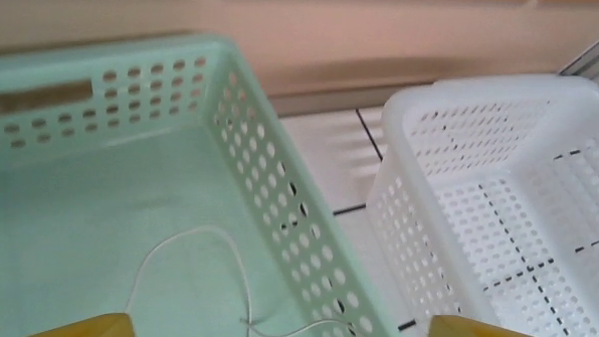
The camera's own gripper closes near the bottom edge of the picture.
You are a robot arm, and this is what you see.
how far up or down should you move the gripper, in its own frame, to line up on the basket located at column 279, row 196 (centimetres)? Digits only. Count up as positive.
-4.8
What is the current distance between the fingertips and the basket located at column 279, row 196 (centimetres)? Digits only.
16.9
